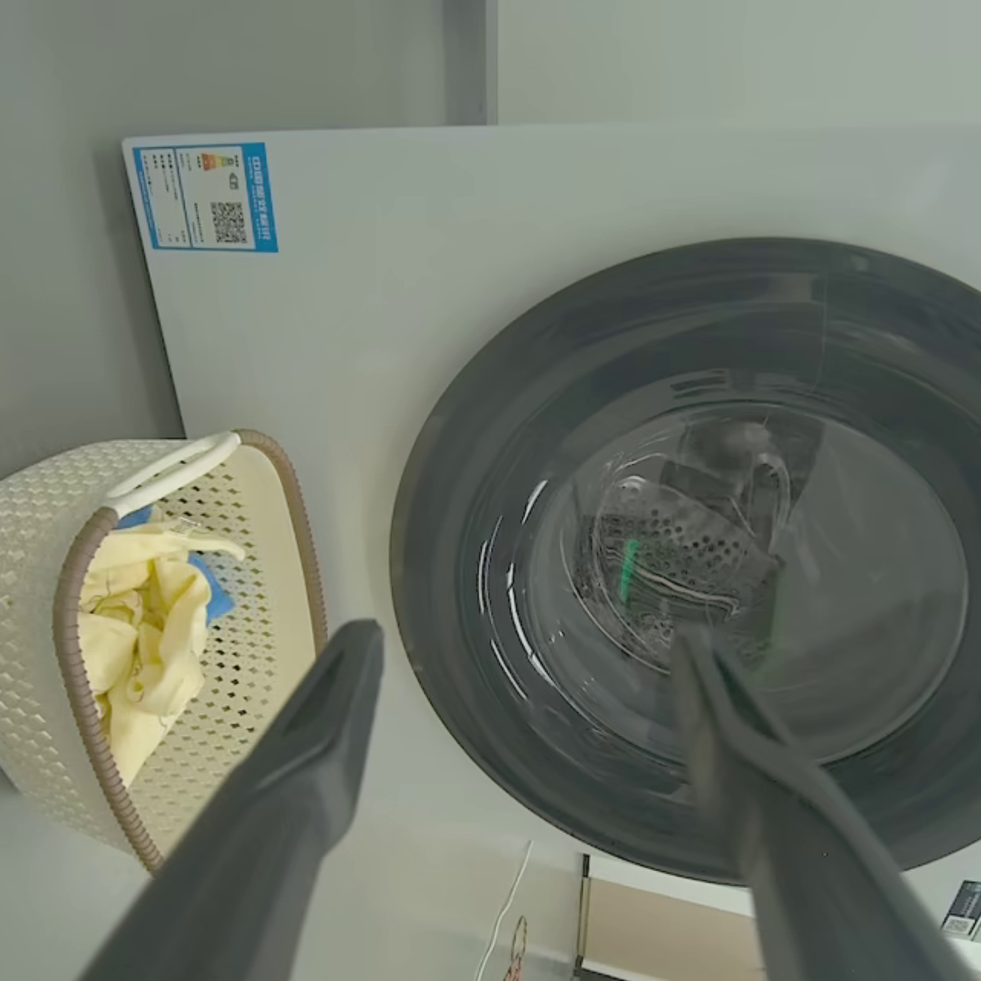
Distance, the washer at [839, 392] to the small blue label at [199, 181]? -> 42.9 centimeters
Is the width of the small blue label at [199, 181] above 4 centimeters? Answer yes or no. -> yes
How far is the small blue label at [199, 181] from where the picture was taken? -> 49.2 centimeters
